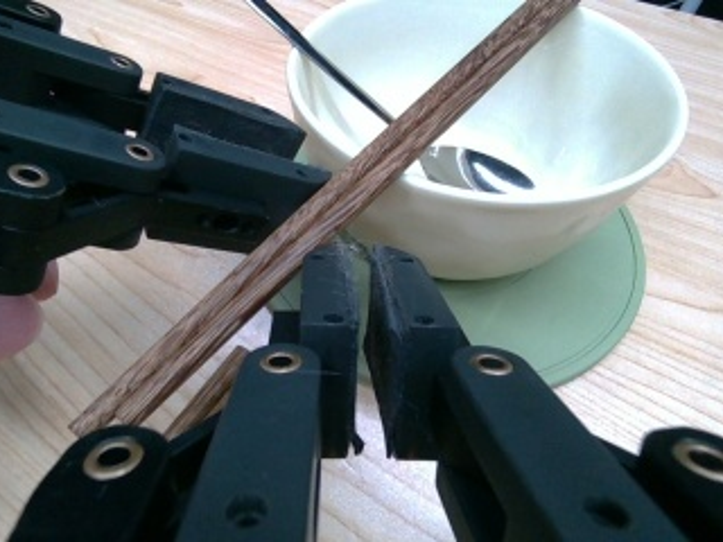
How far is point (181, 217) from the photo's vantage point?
103mm

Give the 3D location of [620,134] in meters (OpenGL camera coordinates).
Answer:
(0.088, 0.047, -0.175)

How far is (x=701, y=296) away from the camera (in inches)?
7.77

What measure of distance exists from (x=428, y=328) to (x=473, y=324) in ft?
0.35

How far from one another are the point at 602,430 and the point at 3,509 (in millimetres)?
184

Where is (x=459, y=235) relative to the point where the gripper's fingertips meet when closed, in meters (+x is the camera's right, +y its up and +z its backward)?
(0.028, 0.016, -0.026)

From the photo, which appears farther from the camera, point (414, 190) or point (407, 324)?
point (414, 190)

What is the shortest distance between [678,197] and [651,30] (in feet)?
0.51

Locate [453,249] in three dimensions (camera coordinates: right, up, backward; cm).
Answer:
(2.6, 0.6, -14.7)

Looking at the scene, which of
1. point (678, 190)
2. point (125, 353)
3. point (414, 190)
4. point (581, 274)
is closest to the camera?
point (414, 190)

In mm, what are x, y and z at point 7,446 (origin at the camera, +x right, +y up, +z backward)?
(-111, -55, -144)

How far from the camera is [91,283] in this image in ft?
0.60

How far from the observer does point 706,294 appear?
198 mm

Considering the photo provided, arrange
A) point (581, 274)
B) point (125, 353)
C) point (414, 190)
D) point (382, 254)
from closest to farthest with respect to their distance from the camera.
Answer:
point (382, 254) < point (414, 190) < point (125, 353) < point (581, 274)

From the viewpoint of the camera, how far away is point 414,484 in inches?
5.83

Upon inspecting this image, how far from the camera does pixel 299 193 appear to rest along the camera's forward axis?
0.332 feet

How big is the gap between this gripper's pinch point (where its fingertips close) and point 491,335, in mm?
80

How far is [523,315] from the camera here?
0.597 ft

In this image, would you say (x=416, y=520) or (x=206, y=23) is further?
(x=206, y=23)

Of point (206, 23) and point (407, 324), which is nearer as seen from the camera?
point (407, 324)

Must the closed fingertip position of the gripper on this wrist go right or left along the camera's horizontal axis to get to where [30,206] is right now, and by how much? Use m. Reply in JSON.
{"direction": "left", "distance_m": 0.051}

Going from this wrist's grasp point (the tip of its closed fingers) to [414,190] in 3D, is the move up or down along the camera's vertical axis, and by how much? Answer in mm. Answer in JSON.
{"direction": "up", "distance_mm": 27}

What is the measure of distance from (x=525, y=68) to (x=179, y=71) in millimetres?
188

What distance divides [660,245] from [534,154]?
64mm

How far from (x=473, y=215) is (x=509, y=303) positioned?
0.07 metres

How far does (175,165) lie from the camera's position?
0.322ft

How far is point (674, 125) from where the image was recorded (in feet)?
0.48
